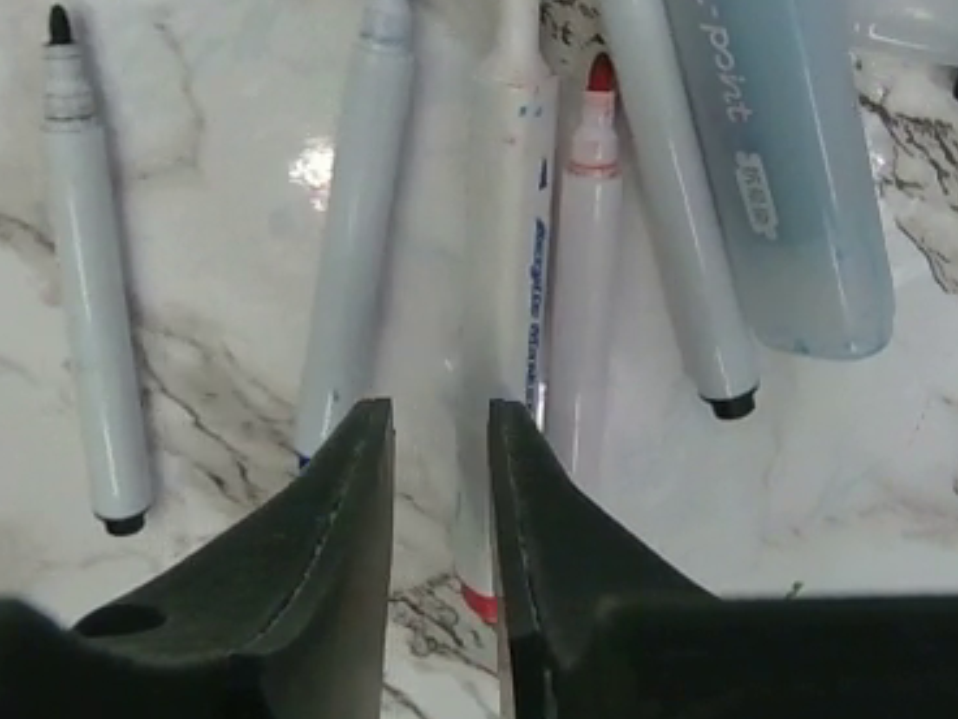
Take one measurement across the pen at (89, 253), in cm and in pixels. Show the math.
Physical size ≈ 8.9 cm
Edge pixels: (54, 9), (129, 532)
Size in the image = √((129 - 54)² + (532 - 9)²) = 528 px
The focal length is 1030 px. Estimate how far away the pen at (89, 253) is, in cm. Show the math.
Distance = focal length × physical size / size in the image = 1030 × 8.9 / 528 = 17.4 cm
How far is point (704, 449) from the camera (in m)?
0.17
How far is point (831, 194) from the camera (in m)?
0.14
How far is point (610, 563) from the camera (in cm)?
8.6
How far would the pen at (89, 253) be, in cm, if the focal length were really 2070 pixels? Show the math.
Distance = focal length × physical size / size in the image = 2070 × 8.9 / 528 = 34.9 cm
